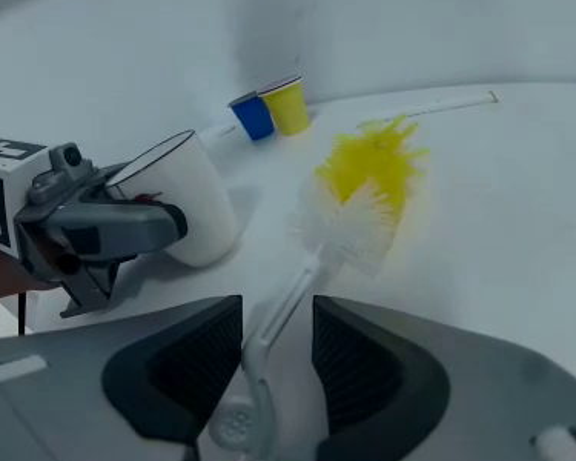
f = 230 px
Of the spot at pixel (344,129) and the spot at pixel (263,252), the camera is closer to the spot at pixel (263,252).
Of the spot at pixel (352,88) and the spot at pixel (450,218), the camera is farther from the spot at pixel (352,88).
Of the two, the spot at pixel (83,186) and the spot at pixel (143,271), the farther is the spot at pixel (143,271).
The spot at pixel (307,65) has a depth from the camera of 15.2 inches.
